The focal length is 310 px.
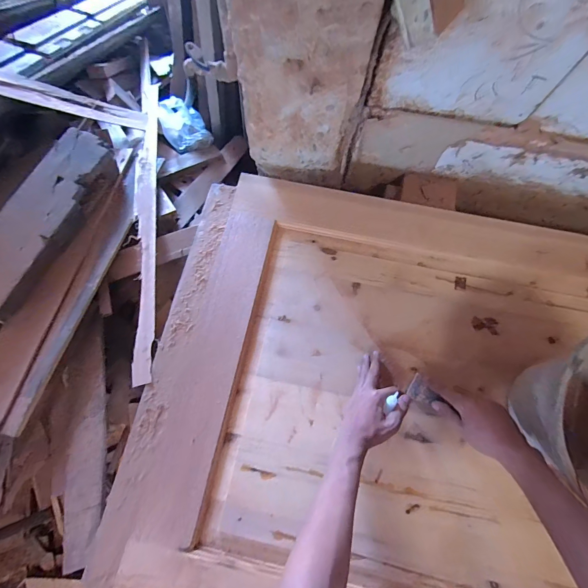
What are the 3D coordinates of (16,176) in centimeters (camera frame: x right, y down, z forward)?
(-81.4, -34.5, 90.2)

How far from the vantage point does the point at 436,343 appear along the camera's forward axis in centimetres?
60.2

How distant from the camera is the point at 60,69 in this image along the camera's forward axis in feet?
3.110

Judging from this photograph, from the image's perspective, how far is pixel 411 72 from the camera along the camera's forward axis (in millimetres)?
556

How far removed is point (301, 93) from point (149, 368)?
58.6cm

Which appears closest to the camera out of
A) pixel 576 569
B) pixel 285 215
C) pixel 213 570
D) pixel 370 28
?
pixel 576 569

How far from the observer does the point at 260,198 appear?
2.222 feet

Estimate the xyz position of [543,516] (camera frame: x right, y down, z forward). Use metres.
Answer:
(0.309, 0.276, 0.381)

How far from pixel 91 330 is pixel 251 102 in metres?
0.603

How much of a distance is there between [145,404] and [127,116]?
913mm

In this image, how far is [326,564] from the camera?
32.2cm

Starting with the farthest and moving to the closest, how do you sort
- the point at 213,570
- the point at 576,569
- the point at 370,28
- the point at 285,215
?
the point at 285,215 > the point at 213,570 > the point at 370,28 > the point at 576,569

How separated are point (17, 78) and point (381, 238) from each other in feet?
3.279

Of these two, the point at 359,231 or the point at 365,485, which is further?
the point at 359,231

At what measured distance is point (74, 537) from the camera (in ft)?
1.842

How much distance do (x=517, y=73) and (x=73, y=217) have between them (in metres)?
0.949

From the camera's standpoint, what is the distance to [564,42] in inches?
18.72

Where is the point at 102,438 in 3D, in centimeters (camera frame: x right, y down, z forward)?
(-39.9, 30.3, 64.3)

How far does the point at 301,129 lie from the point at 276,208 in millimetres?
165

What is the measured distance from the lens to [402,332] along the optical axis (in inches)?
23.81

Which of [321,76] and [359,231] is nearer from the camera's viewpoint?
[321,76]

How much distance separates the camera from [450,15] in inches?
16.75

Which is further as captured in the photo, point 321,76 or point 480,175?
point 480,175
